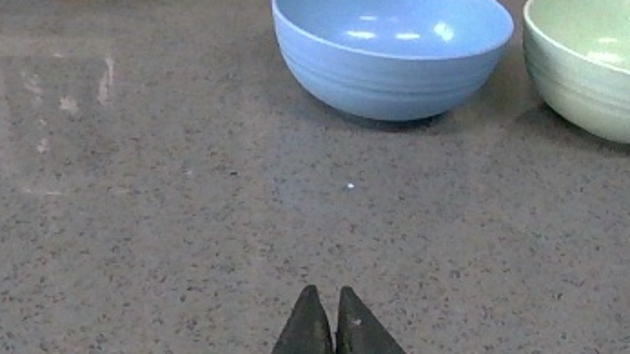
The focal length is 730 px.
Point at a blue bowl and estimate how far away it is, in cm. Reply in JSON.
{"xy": [425, 31], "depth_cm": 45.3}
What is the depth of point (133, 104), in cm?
41.5
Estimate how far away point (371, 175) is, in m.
0.36
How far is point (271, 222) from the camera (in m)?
0.33
